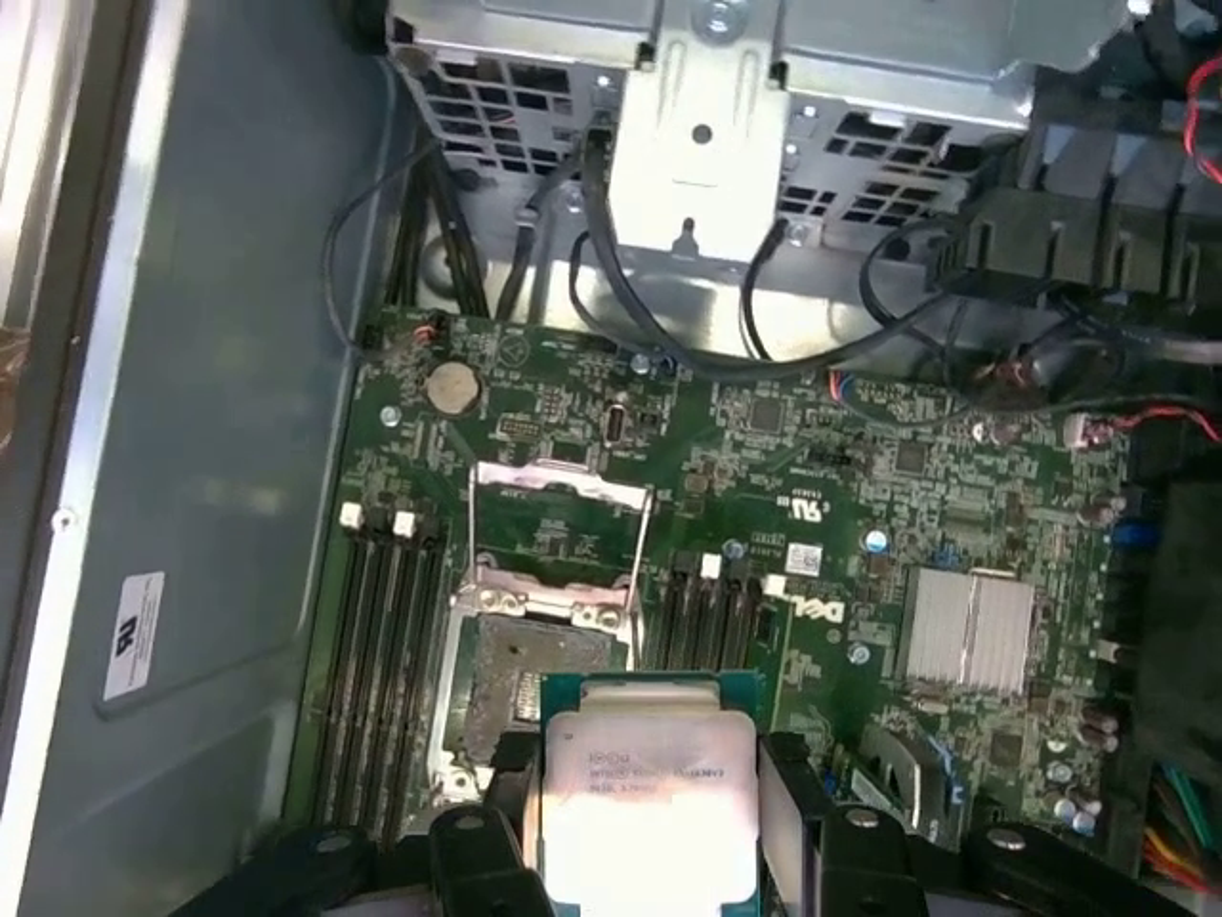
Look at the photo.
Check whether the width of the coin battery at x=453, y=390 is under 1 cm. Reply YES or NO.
NO
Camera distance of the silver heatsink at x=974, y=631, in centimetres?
Around 28 cm.
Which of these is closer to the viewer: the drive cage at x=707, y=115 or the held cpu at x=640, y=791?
It looks like the held cpu is nearer.
